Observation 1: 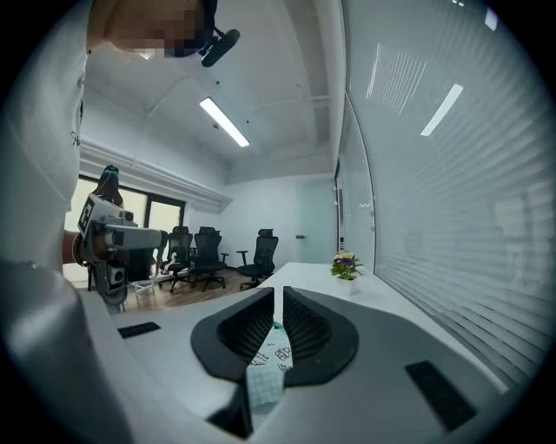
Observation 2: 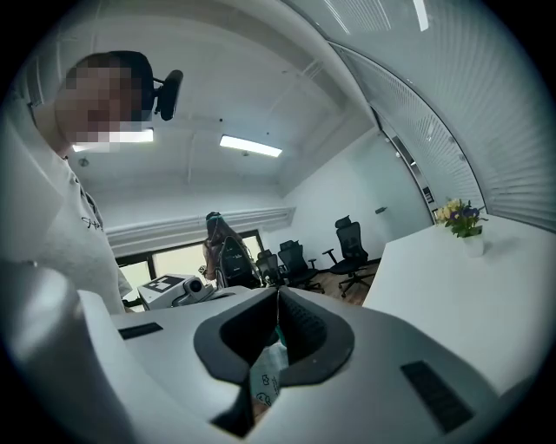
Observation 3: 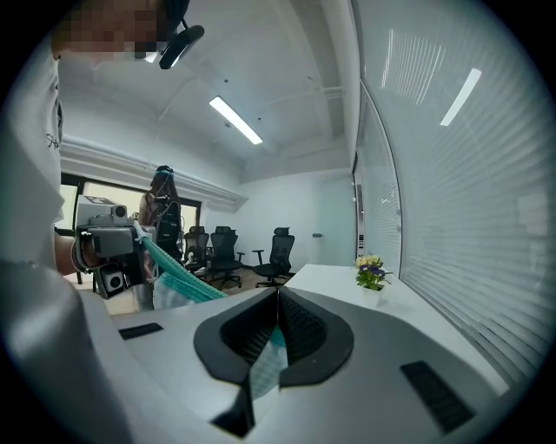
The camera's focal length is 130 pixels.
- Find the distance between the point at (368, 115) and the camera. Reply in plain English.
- The z-distance from the camera to the point at (368, 115) is 2.9 ft.
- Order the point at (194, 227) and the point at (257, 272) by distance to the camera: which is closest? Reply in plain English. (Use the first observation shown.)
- Between the point at (257, 272) and the point at (194, 227), the nearer to the camera turns out to be the point at (257, 272).
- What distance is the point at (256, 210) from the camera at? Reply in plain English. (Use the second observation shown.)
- The estimated depth of the point at (256, 210) from the camera is 9.5 ft.
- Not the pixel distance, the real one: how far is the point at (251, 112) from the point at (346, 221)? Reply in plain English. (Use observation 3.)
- Taking depth into account, the point at (251, 112) and the point at (346, 221) are 9.7 ft apart.
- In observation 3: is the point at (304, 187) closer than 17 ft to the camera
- yes
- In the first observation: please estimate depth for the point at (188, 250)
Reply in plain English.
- The point at (188, 250) has a depth from the camera of 7.4 ft.
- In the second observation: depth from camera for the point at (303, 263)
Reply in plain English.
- The camera depth at the point at (303, 263) is 8.8 ft.
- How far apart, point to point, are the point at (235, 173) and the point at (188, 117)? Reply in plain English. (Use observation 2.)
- The actual distance between the point at (235, 173) and the point at (188, 117) is close to 6.2 ft.
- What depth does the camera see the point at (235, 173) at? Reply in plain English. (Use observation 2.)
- The distance between the lens and the point at (235, 173) is 11.0 ft.
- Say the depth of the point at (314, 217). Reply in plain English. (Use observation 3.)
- From where the picture was taken, the point at (314, 217) is about 9.2 ft away.
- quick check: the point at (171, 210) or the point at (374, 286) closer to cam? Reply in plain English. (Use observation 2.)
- Of the point at (171, 210) and the point at (374, 286), the lower depth value goes to the point at (374, 286).
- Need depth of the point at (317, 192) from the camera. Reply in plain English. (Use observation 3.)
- Looking through the camera, the point at (317, 192) is about 9.3 ft away.
